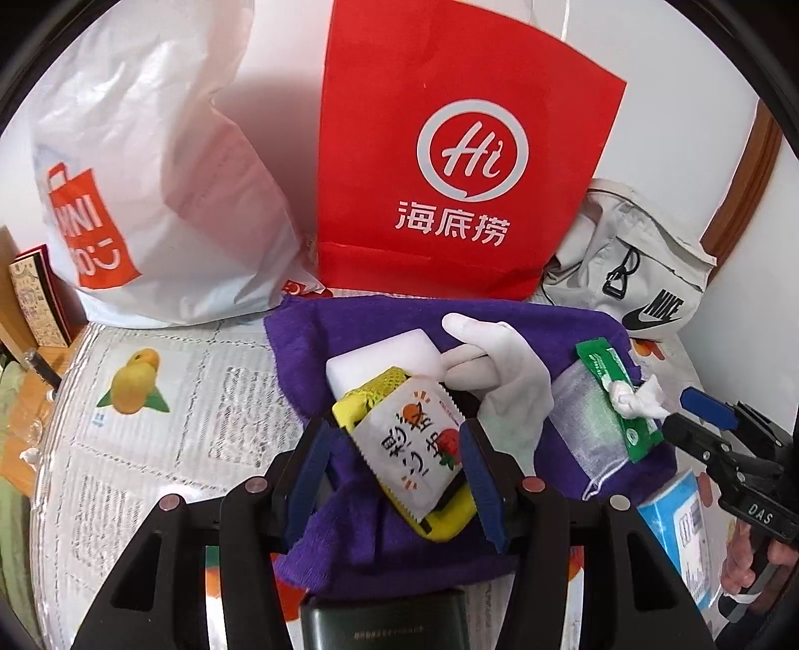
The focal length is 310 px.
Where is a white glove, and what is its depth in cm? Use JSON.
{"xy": [498, 362], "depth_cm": 19.7}
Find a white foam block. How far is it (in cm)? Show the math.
Pixel: (412, 350)
Opposite edges: (326, 373), (440, 353)
Span in pixels = √((440 − 326)² + (373 − 353)²) = 116 px
Physical span ≈ 8.3 cm
Distance from the camera = focal length × physical span ÷ span in pixels = 310 × 8.3 ÷ 116 = 22.2 cm
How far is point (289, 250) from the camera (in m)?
0.253
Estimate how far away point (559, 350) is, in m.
0.292
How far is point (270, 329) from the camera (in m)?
0.214
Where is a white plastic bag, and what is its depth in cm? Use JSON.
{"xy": [168, 220], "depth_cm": 12.8}
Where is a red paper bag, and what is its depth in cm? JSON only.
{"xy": [467, 127], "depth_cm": 17.1}
